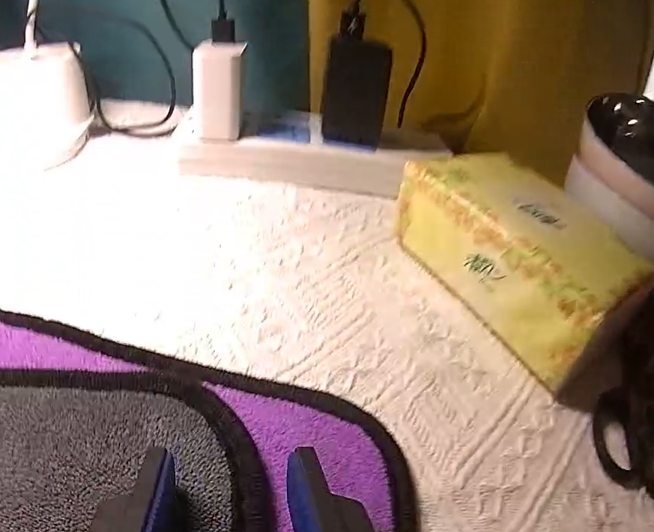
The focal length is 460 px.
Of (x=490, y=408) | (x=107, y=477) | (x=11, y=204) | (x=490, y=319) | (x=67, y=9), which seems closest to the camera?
(x=107, y=477)

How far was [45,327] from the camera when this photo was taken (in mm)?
160

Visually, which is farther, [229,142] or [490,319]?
[229,142]

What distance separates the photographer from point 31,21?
0.875 ft

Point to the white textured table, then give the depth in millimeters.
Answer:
(386, 329), 201 millimeters

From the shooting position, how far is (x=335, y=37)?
26.2 cm

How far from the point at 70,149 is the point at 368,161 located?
0.21 m

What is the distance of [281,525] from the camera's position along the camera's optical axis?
118 millimetres

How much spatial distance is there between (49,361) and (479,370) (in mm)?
176

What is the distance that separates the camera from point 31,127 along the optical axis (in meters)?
0.29

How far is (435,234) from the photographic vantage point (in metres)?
0.23

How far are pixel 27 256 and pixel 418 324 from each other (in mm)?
194

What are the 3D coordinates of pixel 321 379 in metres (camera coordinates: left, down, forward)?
(0.002, 0.043, 0.172)

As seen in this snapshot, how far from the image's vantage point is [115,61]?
322mm

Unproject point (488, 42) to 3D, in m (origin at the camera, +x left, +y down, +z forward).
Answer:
(-0.120, -0.159, 0.286)

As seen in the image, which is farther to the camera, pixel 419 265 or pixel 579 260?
pixel 419 265

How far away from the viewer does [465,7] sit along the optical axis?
0.28 meters

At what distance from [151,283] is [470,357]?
0.15m

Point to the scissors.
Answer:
[637, 419]
